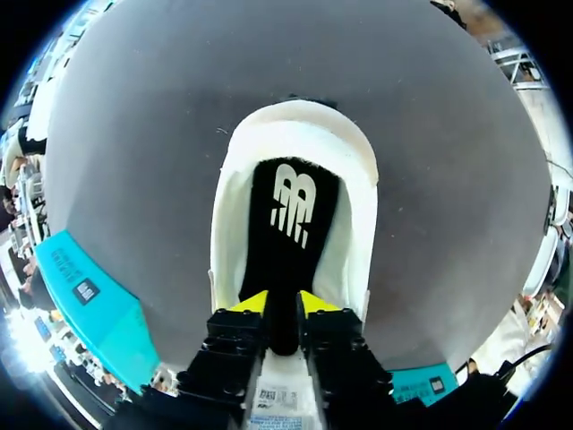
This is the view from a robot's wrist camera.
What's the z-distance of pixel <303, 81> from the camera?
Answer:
13.7 cm
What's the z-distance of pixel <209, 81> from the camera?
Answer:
14.2 cm
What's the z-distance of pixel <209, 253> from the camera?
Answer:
20.0 cm
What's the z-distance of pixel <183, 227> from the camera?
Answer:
19.1 cm
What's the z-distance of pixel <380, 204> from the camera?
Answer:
16.4 cm
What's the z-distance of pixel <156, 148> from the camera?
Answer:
16.7 cm
